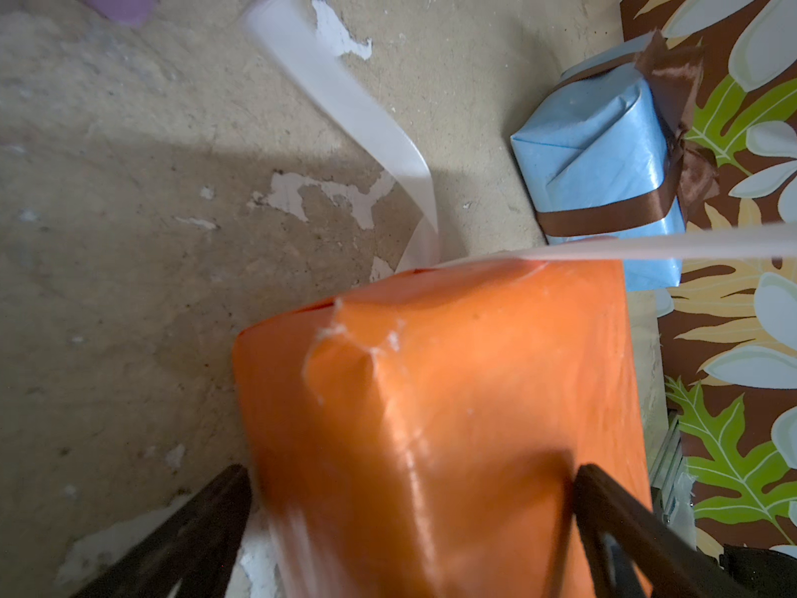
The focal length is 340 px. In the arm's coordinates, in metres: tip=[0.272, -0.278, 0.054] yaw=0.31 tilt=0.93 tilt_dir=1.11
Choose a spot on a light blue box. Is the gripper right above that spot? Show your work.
Light blue box: at (596, 150)
Where the gripper would land: (416, 485)
Gap right in the image ≈ 0.138 m
Gap up in the image ≈ 0.146 m
Image right, in the arm's axes = (cos(yaw), sin(yaw)) = (cos(0.31), sin(0.31)) = (0.952, 0.305)
Image up, in the arm's axes = (-sin(yaw), cos(yaw)) = (-0.305, 0.952)
Move = gap right × image right + gap up × image up = 0.138 × (0.952, 0.305) + 0.146 × (-0.305, 0.952) = (0.087, 0.181) m
Goal = tip + move = (0.272, -0.278) + (0.087, 0.181) = (0.359, -0.097) m
Distance to move = √(0.087² + 0.181²) = 0.201 m
Lined up (within 0.02 m)? 0.201 ≥ 0.02, so no
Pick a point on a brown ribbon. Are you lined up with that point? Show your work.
Brown ribbon: at (608, 218)
Where the gripper would land: (416, 485)
Gap right in the image ≈ 0.171 m
Gap up in the image ≈ 0.116 m
Image right, in the arm's axes = (cos(yaw), sin(yaw)) = (cos(0.31), sin(0.31)) = (0.952, 0.305)
Image up, in the arm's axes = (-sin(yaw), cos(yaw)) = (-0.305, 0.952)
Move = gap right × image right + gap up × image up = 0.171 × (0.952, 0.305) + 0.116 × (-0.305, 0.952) = (0.127, 0.163) m
Goal = tip + move = (0.272, -0.278) + (0.127, 0.163) = (0.399, -0.115) m
Distance to move = √(0.127² + 0.163²) = 0.207 m
Lined up (within 0.02 m)? 0.207 ≥ 0.02, so no
